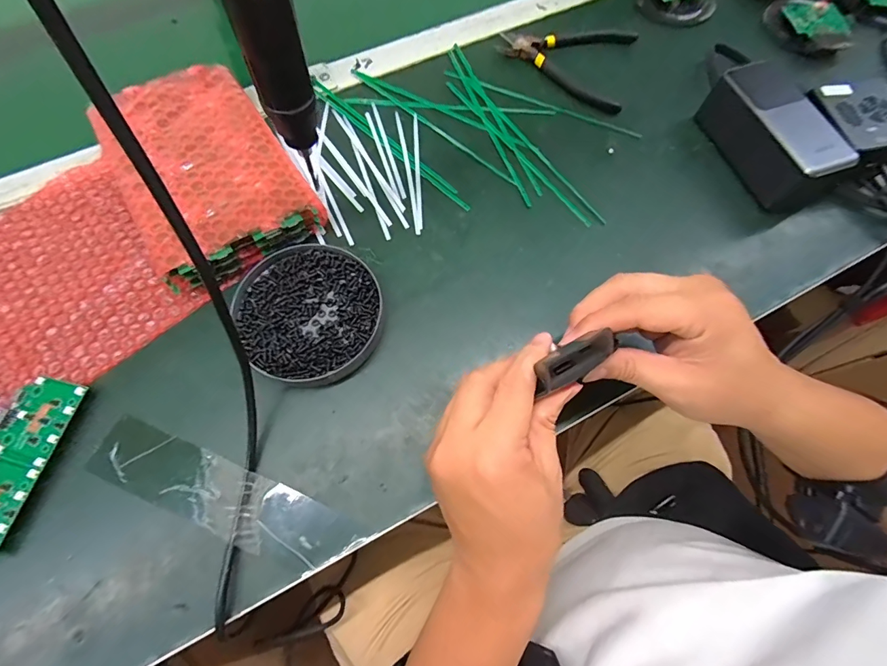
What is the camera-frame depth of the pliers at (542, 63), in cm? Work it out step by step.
Edge pixels: (500, 35), (636, 35)
Physical size parallel to the image plane ~ 14.6 cm
Apparent size = 636 - 500 = 136 px
Focal length ~ 420 px
Depth = focal length * physical size / apparent size = 420 * 14.6 / 136 = 45.1 cm
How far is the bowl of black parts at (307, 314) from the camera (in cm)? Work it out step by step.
Edge pixels: (231, 314), (382, 314)
Physical size parallel to the image plane ~ 11.9 cm
Apparent size = 382 - 231 = 151 px
Depth = focal length * physical size / apparent size = 420 * 11.9 / 151 = 33.1 cm
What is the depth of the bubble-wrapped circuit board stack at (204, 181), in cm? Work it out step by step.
Edge pixels: (125, 87), (235, 277)
Physical size parallel to the image plane ~ 19.3 cm
Apparent size = sqrt((235 - 125)**2 + (277 - 87)**2) = 220 px
Depth = focal length * physical size / apparent size = 420 * 19.3 / 220 = 36.8 cm
